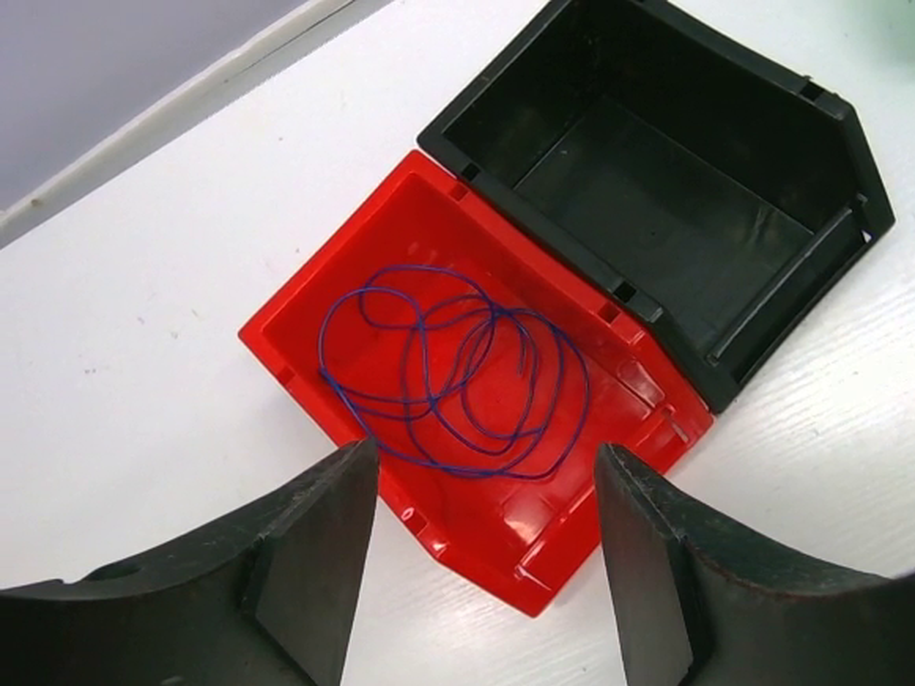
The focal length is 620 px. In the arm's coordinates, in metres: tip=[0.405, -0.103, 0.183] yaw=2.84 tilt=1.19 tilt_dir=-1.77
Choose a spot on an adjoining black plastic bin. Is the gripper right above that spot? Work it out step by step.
Adjoining black plastic bin: at (687, 172)
Where the gripper would land: (567, 503)
Gap right in the image ≈ 0.065 m
Gap up in the image ≈ 0.175 m
Image right, in the arm's axes = (cos(yaw), sin(yaw)) = (cos(2.84), sin(2.84)) = (-0.955, 0.297)
Image up, in the arm's axes = (-sin(yaw), cos(yaw)) = (-0.297, -0.955)
Move = gap right × image right + gap up × image up = 0.065 × (-0.955, 0.297) + 0.175 × (-0.297, -0.955) = (-0.114, -0.148) m
Goal = tip + move = (0.405, -0.103) + (-0.114, -0.148) = (0.291, -0.251) m
Distance to move = √((-0.114)² + (-0.148)²) = 0.187 m
Lined up (within 0.02 m)? 0.187 ≥ 0.02, so no
